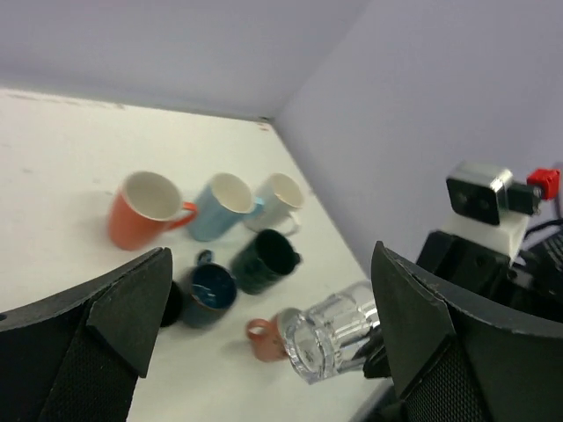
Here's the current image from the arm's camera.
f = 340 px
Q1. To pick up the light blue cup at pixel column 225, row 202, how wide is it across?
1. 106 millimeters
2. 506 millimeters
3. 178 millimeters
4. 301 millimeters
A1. 1. 106 millimeters

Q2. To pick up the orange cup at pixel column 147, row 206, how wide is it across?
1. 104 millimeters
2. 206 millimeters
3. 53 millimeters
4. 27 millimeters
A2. 1. 104 millimeters

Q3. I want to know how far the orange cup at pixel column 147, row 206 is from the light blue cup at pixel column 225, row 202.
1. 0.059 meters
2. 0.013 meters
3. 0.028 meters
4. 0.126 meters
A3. 4. 0.126 meters

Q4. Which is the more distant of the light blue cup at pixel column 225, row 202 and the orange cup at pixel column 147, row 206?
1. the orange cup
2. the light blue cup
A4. 2. the light blue cup

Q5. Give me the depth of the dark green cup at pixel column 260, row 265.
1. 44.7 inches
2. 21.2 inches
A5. 2. 21.2 inches

